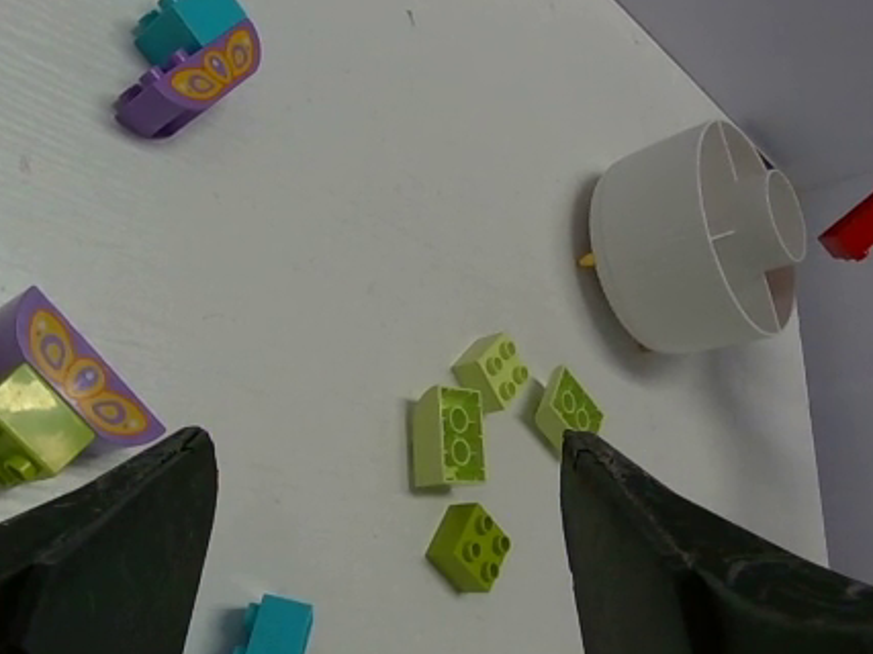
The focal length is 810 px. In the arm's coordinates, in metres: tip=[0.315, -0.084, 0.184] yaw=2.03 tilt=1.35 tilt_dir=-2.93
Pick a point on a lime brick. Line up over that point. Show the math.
Lime brick: pixel (467, 552)
Going straight down, the gripper lands at: (16, 531)
Gap right in the image ≈ 0.199 m
Gap up in the image ≈ 0.009 m (as if seen from straight overhead; perspective puts the point's pixel below the landing spot)
Image right, in the arm's axes = (cos(yaw), sin(yaw)) = (cos(2.03), sin(2.03)) = (-0.443, 0.896)
Image up, in the arm's axes = (-sin(yaw), cos(yaw)) = (-0.896, -0.443)
Move = gap right * image right + gap up * image up = 0.199 * (-0.443, 0.896) + 0.009 * (-0.896, -0.443) = (-0.096, 0.174) m
Target = tip + move = (0.315, -0.084) + (-0.096, 0.174) = (0.219, 0.090) m
Length of the move = sqrt((-0.096)^2 + 0.174^2) = 0.199 m
Lined up before the move (within 0.02 m)? 0.199 >= 0.02, so no
